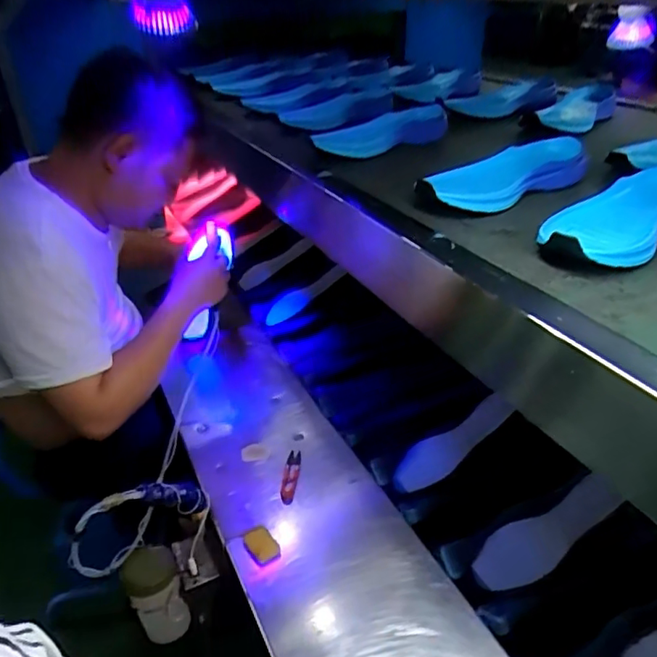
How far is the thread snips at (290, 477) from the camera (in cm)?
87.0
